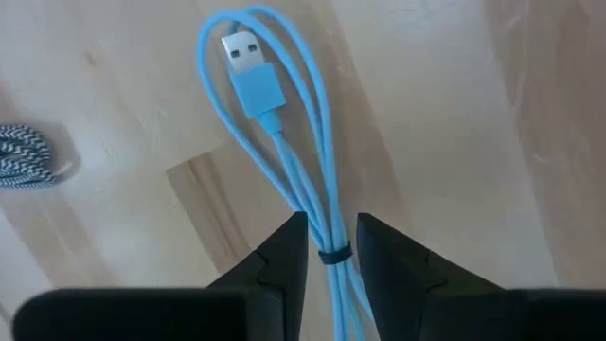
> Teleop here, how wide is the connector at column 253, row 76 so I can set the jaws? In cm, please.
about 1.5cm
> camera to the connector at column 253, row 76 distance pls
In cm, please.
about 10.4cm
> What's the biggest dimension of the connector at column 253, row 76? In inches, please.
about 1.4in
